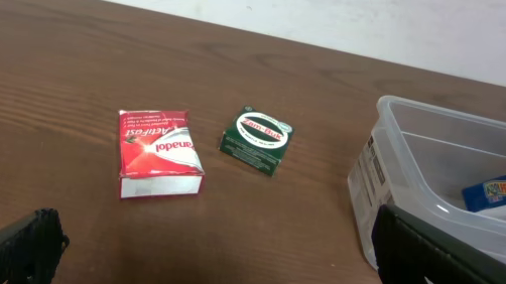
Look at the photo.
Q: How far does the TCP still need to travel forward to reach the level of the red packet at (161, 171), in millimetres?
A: 146 millimetres ahead.
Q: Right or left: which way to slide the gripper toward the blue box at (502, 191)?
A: It's right for the blue box at (502, 191).
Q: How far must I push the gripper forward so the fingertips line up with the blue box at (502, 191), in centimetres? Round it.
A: About 17 centimetres along the axis.
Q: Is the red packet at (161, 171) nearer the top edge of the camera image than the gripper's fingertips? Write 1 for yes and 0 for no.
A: 1.
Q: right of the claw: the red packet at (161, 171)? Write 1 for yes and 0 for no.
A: 0
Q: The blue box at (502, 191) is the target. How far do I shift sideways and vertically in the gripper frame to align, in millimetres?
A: In the gripper's own frame, pointing the fingers straight at the blue box at (502, 191) calls for a shift of 274 millimetres to the right and 133 millimetres down.
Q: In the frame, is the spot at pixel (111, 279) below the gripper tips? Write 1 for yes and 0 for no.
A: 1.
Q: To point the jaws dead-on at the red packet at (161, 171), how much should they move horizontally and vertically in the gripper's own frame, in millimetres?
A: It's 39 millimetres to the left and 93 millimetres down in the gripper's frame.
